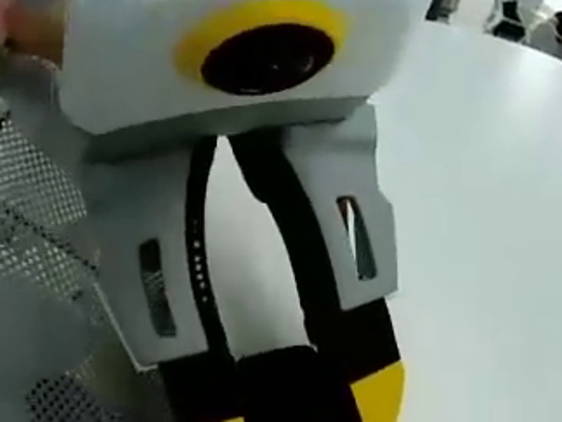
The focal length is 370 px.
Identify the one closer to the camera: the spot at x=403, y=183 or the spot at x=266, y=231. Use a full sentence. When the spot at x=403, y=183 and the spot at x=266, y=231 are compared by distance to the camera, the closer is the spot at x=266, y=231.
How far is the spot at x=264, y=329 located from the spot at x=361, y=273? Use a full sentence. From the spot at x=264, y=329 to the spot at x=361, y=273 it is 2.7 inches.
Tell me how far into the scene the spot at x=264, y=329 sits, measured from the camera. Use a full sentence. The camera sees the spot at x=264, y=329 at a depth of 6.4 inches.
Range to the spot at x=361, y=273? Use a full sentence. The spot at x=361, y=273 appears at a camera distance of 4.6 inches.
